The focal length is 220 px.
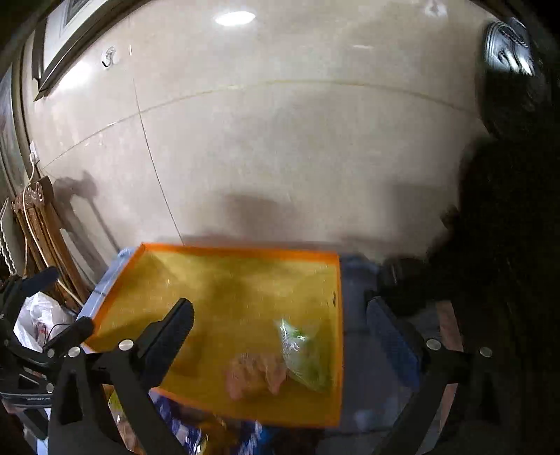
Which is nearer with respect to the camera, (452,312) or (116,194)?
(452,312)

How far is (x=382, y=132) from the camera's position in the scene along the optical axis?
21.9cm

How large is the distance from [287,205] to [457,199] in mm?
263

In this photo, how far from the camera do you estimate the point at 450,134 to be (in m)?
0.190

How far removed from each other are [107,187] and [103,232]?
0.661 feet

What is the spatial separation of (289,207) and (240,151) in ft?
0.353

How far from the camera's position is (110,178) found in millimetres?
347

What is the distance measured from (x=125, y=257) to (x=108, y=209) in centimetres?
13.1

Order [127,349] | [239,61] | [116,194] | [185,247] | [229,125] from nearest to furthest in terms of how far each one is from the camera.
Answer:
[127,349], [239,61], [229,125], [185,247], [116,194]

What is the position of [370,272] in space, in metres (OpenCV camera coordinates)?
(0.149, 0.059, 0.344)

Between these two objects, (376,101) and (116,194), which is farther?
(116,194)

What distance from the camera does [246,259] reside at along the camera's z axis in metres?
0.306

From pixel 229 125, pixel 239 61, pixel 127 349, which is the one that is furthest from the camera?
pixel 229 125

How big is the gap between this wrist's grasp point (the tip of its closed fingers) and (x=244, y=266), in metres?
0.195

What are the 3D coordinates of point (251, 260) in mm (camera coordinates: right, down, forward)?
(-45, 33, 306)

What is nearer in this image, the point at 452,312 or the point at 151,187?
the point at 452,312

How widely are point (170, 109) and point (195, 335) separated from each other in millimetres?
325

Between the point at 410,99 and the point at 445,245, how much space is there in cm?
17.9

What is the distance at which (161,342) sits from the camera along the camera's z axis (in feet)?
0.245

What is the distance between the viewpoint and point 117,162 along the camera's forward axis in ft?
1.046

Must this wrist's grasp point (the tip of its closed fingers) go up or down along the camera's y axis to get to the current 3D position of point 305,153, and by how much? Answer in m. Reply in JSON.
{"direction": "up", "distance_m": 0.143}

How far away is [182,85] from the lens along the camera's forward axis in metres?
0.219

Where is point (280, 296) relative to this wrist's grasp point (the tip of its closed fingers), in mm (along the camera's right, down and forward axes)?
(-4, 51, 182)

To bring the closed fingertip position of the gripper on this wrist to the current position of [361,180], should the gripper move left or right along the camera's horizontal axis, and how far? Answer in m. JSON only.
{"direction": "right", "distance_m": 0.103}

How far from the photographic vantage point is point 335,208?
0.299 meters

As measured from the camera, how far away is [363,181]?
0.869ft

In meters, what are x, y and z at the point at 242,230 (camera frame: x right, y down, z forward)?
(-0.068, -0.012, 0.359)
